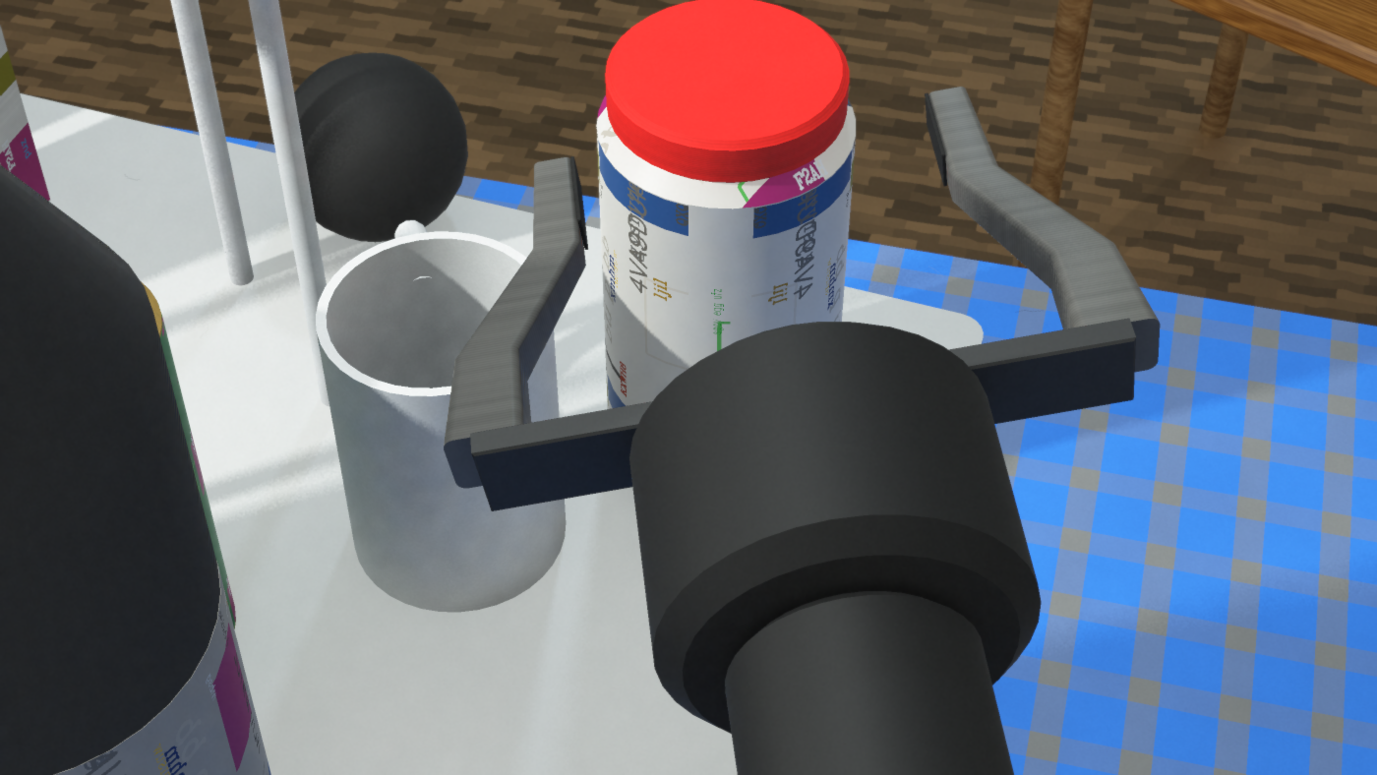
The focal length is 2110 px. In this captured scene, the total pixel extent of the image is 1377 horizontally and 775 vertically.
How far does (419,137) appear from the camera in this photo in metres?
0.722

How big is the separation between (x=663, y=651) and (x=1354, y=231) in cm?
189.2

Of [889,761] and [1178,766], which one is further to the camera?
[1178,766]

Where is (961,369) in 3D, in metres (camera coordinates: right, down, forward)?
(0.051, -0.003, 0.394)

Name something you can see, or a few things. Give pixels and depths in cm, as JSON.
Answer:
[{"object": "mug", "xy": [400, 431], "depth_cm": 59.0}]

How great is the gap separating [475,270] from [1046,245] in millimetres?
243

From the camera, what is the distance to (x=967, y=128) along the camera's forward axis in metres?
0.456

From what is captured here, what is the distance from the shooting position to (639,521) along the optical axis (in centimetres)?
39.4

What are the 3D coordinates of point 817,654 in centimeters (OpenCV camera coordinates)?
(2.2, 4.5, 35.4)

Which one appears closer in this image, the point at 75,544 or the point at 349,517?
the point at 75,544

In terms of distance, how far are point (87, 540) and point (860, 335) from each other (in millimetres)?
148

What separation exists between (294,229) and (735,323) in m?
0.145

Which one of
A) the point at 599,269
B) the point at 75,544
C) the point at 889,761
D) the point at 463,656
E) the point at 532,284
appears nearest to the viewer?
the point at 889,761

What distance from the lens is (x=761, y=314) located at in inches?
23.91

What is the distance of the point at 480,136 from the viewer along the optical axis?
2233 mm

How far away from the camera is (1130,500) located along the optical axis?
2.233 feet

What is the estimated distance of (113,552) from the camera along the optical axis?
39.9 cm

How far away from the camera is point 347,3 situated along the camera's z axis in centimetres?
239.6
